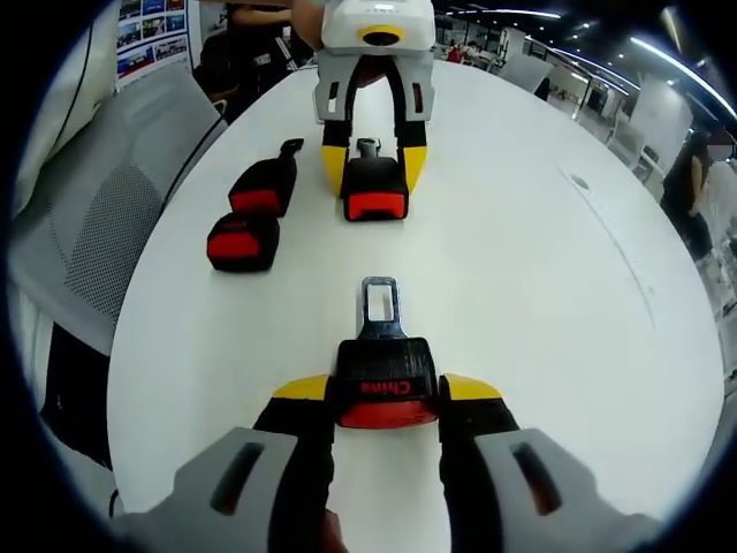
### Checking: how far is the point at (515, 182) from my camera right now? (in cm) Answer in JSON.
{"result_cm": 25.8}

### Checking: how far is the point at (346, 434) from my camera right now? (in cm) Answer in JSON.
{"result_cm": 11.1}

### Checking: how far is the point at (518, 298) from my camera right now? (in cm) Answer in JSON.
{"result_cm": 16.5}

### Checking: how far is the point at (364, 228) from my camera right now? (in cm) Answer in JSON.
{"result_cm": 19.6}

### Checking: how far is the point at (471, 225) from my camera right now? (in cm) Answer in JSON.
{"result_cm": 20.7}

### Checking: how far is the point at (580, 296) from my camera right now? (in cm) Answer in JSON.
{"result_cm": 16.9}

